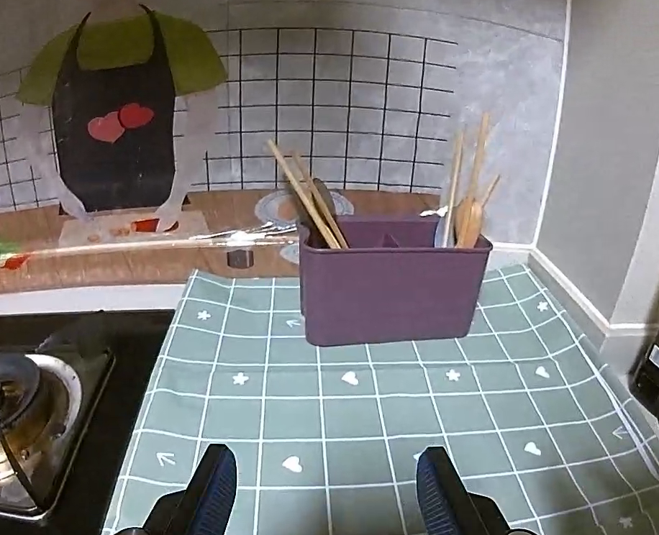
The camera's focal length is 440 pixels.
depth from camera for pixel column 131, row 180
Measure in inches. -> 19.7 in
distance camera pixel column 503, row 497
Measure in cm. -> 27.4 cm
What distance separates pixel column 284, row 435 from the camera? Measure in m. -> 0.331 m
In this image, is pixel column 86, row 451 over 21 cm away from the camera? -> yes
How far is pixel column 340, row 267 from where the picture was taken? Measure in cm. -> 40.2 cm
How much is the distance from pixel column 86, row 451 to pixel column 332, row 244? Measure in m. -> 0.299 m
